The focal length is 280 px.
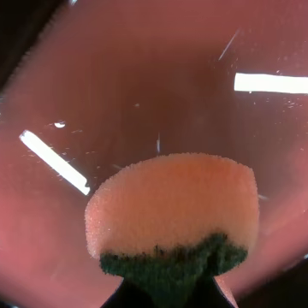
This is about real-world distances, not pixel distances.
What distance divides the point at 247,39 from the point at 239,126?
36 millimetres

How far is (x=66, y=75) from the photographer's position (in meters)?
0.121

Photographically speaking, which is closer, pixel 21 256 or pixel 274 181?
pixel 274 181

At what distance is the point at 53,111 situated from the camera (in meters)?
0.128

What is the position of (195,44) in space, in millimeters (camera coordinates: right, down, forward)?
(17, -44, 111)

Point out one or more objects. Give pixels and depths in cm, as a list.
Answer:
- sponge (171, 209): 6.9 cm

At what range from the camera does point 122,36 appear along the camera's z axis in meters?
0.112

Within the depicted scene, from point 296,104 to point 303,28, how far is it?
3.1 cm

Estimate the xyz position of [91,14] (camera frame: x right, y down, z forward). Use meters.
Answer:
(-0.024, -0.054, 0.109)

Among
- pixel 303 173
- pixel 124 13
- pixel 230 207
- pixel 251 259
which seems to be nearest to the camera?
pixel 230 207

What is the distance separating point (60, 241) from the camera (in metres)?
0.163

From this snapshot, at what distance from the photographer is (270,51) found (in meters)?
0.109

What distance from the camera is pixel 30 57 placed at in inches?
4.59

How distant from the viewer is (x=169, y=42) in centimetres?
11.1

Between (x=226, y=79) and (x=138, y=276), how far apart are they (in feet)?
0.280

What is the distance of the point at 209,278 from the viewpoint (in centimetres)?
6.8

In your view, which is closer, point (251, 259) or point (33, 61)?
point (33, 61)
